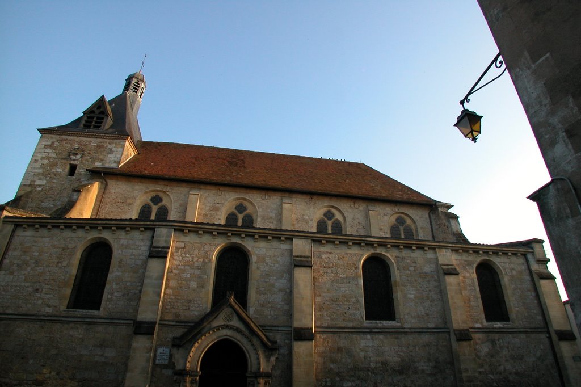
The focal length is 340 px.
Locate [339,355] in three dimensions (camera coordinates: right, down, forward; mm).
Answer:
(1642, 5482, 11516)

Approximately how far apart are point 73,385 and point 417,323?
37.3 ft

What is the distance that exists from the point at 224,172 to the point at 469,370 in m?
14.8

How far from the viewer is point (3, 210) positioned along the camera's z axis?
40.5 feet

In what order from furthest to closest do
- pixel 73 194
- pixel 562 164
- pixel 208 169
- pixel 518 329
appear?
pixel 208 169 → pixel 73 194 → pixel 518 329 → pixel 562 164

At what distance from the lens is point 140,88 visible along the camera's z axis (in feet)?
94.3

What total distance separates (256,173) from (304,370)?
11972 millimetres

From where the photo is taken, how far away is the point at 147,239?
40.0ft

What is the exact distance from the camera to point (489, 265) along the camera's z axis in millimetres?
14508

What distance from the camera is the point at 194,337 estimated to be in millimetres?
10438

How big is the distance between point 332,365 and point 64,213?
12.9m

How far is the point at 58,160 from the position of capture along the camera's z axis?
1906 cm

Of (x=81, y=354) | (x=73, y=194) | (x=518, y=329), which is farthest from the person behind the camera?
(x=73, y=194)

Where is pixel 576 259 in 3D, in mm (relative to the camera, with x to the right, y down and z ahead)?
(3467, 794, 4121)

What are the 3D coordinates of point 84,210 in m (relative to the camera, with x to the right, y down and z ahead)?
(-9.76, 0.79, 16.14)

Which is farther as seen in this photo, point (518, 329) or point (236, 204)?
point (236, 204)

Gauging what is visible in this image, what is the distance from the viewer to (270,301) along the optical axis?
1186cm

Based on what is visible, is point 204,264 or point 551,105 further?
point 204,264

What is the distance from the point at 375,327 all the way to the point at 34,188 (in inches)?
719

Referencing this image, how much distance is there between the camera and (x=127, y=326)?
10.8m

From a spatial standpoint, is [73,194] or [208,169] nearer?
[73,194]

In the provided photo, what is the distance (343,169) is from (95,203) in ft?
49.8

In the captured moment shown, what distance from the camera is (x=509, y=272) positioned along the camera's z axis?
47.1ft
